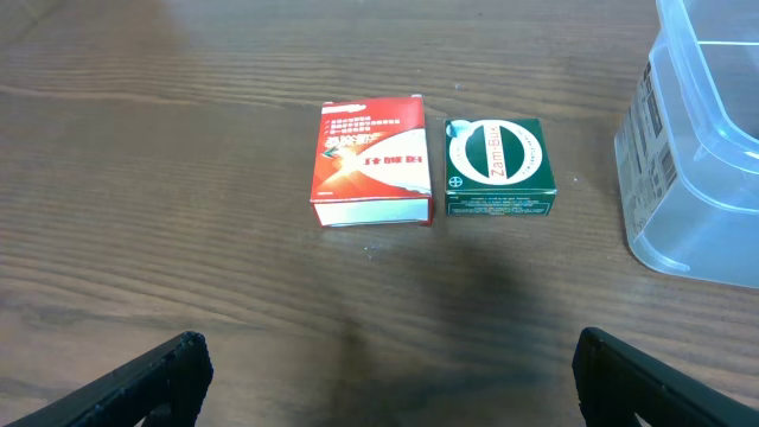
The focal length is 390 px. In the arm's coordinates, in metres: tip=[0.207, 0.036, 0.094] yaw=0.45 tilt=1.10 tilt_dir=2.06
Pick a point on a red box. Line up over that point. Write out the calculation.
Red box: pixel (372, 189)
Where the gripper would land: (398, 420)
Gap right in the image: about -0.010 m
Gap up in the image: about 0.117 m
Image right, in the arm's axes = (cos(yaw), sin(yaw)) = (cos(0.45), sin(0.45)) = (0.900, 0.435)
Image up, in the arm's axes = (-sin(yaw), cos(yaw)) = (-0.435, 0.900)
Move = gap right * image right + gap up * image up = -0.010 * (0.900, 0.435) + 0.117 * (-0.435, 0.900) = (-0.060, 0.101) m
New position = tip + move = (0.207, 0.036) + (-0.060, 0.101) = (0.147, 0.137) m
Length of the move = sqrt((-0.060)^2 + 0.101^2) = 0.117 m
Lined up before the move (within 0.02 m)? 0.117 >= 0.02, so no
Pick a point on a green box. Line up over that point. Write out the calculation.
Green box: pixel (499, 176)
Where the gripper would land: (398, 420)
Gap right in the image: about 0.064 m
Gap up in the image: about 0.123 m
Image right, in the arm's axes = (cos(yaw), sin(yaw)) = (cos(0.45), sin(0.45)) = (0.900, 0.435)
Image up, in the arm's axes = (-sin(yaw), cos(yaw)) = (-0.435, 0.900)
Move = gap right * image right + gap up * image up = 0.064 * (0.900, 0.435) + 0.123 * (-0.435, 0.900) = (0.004, 0.139) m
New position = tip + move = (0.207, 0.036) + (0.004, 0.139) = (0.211, 0.175) m
Length of the move = sqrt(0.004^2 + 0.139^2) = 0.139 m
Lined up before the move (within 0.02 m)? 0.139 >= 0.02, so no
